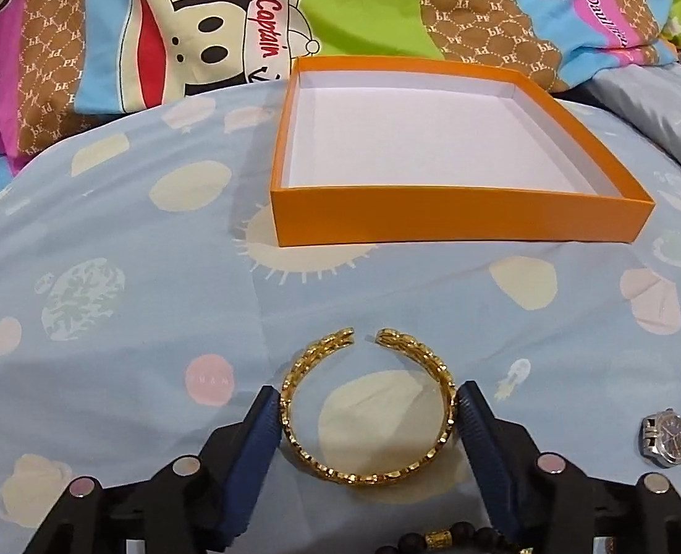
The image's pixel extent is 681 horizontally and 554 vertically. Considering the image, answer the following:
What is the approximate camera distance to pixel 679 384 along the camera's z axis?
116 mm

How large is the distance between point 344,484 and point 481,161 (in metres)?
0.21

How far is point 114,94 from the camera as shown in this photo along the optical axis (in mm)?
319

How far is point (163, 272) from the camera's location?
16.3 cm

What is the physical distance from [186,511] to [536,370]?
12.6 centimetres

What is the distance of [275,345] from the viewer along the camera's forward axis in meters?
0.14

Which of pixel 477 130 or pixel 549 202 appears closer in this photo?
pixel 549 202

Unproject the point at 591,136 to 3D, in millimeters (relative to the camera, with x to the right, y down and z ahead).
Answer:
(172, -101, 210)

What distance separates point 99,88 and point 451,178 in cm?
37.2

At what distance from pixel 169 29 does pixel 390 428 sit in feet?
1.29

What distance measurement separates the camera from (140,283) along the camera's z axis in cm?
15.9

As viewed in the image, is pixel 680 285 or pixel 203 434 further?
pixel 680 285

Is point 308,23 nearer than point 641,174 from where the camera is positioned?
No

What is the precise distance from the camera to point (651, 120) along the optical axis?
282 millimetres

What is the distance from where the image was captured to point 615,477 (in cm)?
9.6

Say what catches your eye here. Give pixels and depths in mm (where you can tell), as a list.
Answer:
- empty orange box (453, 218): 167 mm
- gold open bangle (366, 404)

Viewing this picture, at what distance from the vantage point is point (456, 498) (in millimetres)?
100

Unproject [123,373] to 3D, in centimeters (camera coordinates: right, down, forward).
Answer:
(-8.6, 3.7, 12.9)
